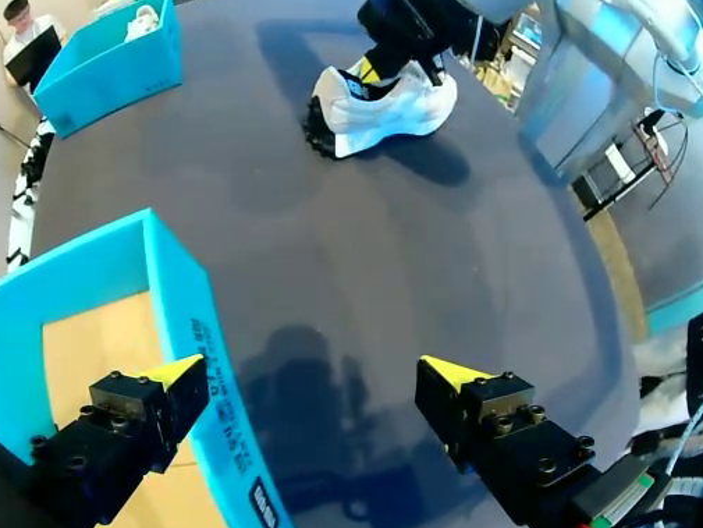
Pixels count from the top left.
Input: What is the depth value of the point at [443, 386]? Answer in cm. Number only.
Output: 8.7
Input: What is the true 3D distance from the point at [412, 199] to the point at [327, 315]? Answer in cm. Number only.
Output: 19.4
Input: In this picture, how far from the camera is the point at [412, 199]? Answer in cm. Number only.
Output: 39.1
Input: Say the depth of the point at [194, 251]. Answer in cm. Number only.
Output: 32.1
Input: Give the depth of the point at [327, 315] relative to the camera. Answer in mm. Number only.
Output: 320
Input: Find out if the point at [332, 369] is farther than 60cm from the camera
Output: No.
